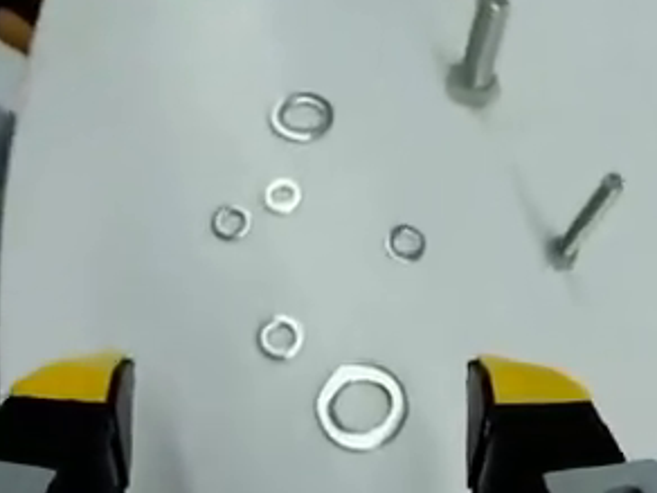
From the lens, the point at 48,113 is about 25 centimetres away.
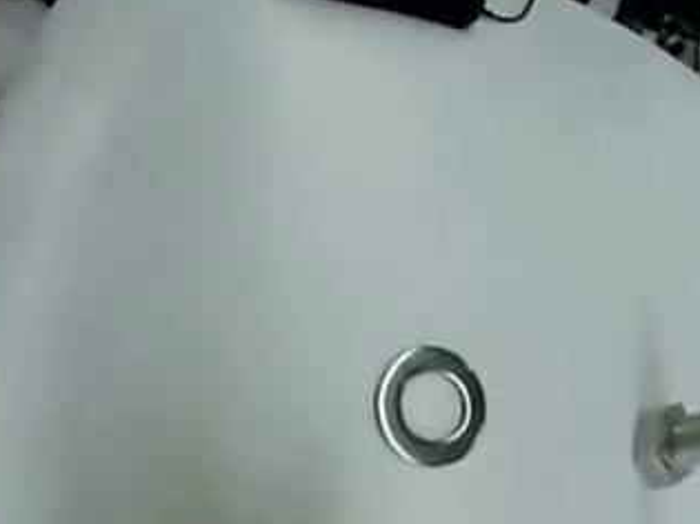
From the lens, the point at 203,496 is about 11 centimetres away.
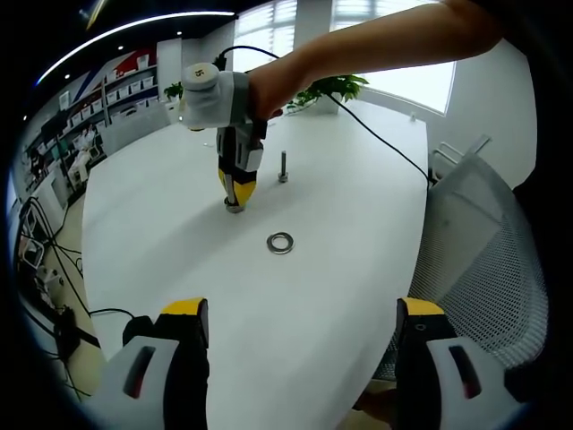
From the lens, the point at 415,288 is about 20 centimetres away.
